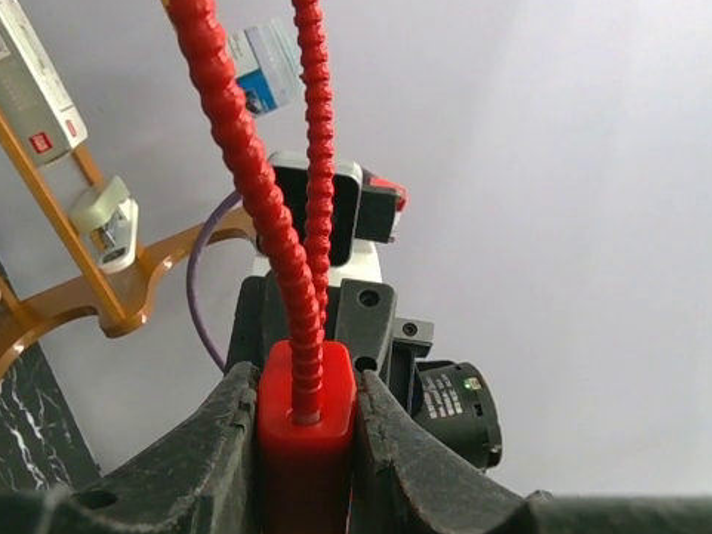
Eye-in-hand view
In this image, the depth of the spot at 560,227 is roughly 72.4 cm.
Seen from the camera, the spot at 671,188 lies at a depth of 72.5 cm.
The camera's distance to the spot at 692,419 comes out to 76.7 cm.
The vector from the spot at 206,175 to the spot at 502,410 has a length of 43.6 cm.
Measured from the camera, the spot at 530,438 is 75.9 cm away.
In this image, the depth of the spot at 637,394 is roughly 75.8 cm.
